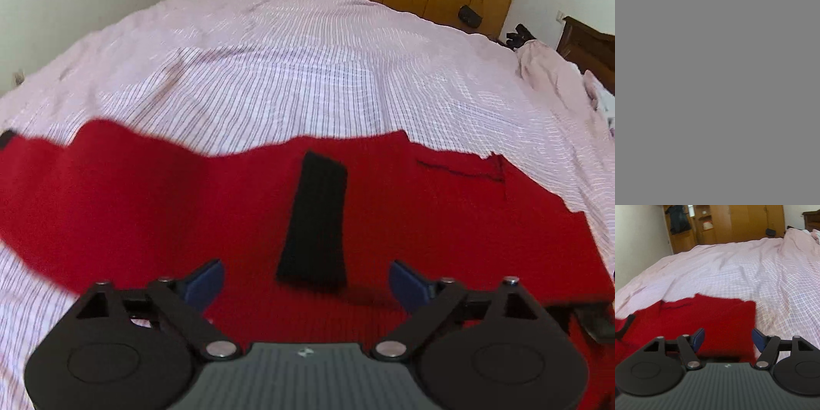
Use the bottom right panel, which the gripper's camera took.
What distance is pixel column 701, row 247 from the camera at? Measure in centimeters.
Approx. 114.4 centimeters
What distance is the wardrobe seen at column 742, row 222 from the camera at? Measure in centimeters.
Approx. 190.5 centimeters
What distance is pixel column 676, row 280 from the camera at? Measure in centimeters.
Approx. 52.4 centimeters
What distance is pixel column 680, row 221 from the camera at? Measure in centimeters.
Approx. 207.0 centimeters
What distance is pixel column 741, row 333 from the camera at? Measure in centimeters.
Approx. 20.9 centimeters
